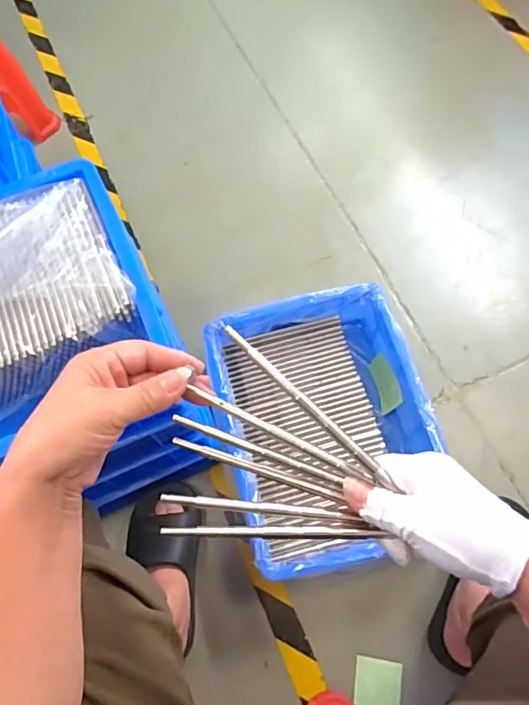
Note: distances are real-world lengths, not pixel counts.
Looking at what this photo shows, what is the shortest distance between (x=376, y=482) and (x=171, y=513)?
497 mm

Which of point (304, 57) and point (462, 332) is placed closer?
point (462, 332)

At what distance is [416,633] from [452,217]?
0.743 m

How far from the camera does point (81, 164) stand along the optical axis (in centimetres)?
59.4

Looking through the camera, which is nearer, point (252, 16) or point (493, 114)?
point (493, 114)

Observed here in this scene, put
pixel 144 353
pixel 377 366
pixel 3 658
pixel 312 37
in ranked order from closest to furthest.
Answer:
pixel 3 658 < pixel 144 353 < pixel 377 366 < pixel 312 37

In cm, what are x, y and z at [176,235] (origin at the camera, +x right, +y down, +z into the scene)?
(-17.8, -23.7, 104.4)

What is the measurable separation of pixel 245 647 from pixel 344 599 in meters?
0.164

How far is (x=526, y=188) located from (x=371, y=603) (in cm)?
82.8

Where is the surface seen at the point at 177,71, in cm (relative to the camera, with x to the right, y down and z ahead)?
(-20.3, -65.6, 120.3)

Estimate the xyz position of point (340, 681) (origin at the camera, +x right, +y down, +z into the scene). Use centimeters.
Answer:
(11.3, 48.7, 76.6)

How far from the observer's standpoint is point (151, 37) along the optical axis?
1.253 meters

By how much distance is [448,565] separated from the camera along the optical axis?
0.320m

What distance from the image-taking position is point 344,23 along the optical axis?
116.6 centimetres

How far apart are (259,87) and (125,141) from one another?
0.322m

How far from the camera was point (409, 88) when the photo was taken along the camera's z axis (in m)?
1.133

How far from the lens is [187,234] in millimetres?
1043

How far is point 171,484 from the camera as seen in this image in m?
0.810

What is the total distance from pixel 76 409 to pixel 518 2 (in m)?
1.464

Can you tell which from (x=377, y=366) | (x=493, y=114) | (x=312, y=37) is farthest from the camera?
(x=312, y=37)

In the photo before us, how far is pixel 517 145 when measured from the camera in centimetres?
103.6

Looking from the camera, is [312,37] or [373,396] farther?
[312,37]

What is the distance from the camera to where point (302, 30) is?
1.198m
